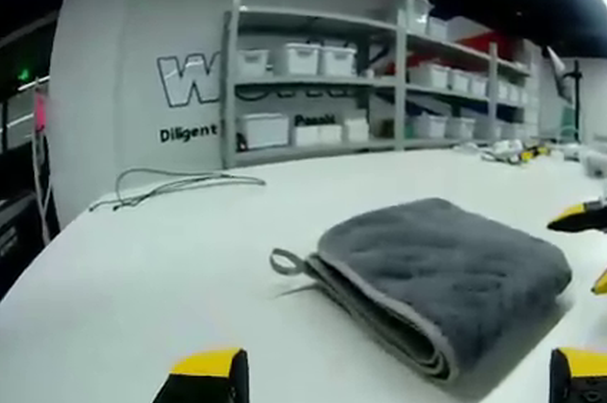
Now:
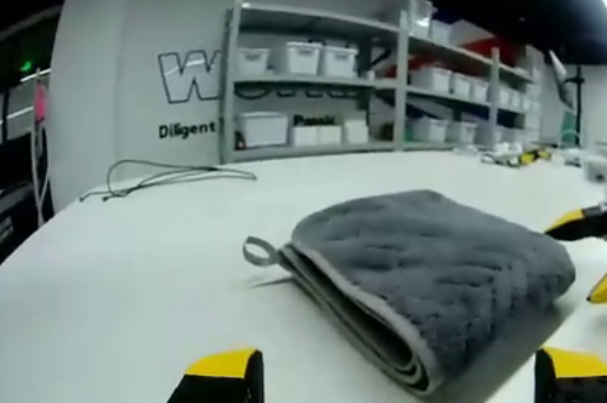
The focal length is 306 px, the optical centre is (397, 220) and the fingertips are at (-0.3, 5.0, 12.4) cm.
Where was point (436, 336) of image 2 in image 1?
[455, 334]
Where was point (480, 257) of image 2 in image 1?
[488, 266]
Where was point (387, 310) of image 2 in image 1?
[413, 314]
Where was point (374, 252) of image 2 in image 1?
[396, 262]
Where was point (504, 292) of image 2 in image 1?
[509, 296]
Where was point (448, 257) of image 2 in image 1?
[461, 266]
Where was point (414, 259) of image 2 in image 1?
[432, 268]
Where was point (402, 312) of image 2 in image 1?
[426, 315]
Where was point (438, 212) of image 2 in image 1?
[449, 221]
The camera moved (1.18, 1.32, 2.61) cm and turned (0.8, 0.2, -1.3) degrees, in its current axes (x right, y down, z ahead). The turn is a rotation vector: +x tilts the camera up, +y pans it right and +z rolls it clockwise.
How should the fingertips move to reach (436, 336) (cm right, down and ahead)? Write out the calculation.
In image 1: (455, 334)
Lens distortion: too large to triangulate
Depth by eye ~ 12.7 cm
Right of the camera ~ 1.7 cm
Down from the camera ~ 5.1 cm
From the fingertips = (right, down, depth) - fingertips = (1.7, 5.1, 12.7) - (-0.3, 5.0, 12.4) = (2.0, 0.1, 0.3) cm
Between the fingers? yes
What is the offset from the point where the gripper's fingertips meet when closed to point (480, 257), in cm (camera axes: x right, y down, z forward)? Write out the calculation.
In image 1: (488, 266)
Lens distortion: too large to triangulate
Depth by eye ~ 17.9 cm
Right of the camera = (x - centre x) * depth / focal length = (480 - 397) * 17.9 / 306 = 4.9 cm
Down from the camera = (y - centre y) * depth / focal length = (257 - 220) * 17.9 / 306 = 2.2 cm
From the fingertips = (right, down, depth) - fingertips = (4.9, 2.2, 17.9) - (-0.3, 5.0, 12.4) = (5.2, -2.8, 5.5) cm
Between the fingers? no
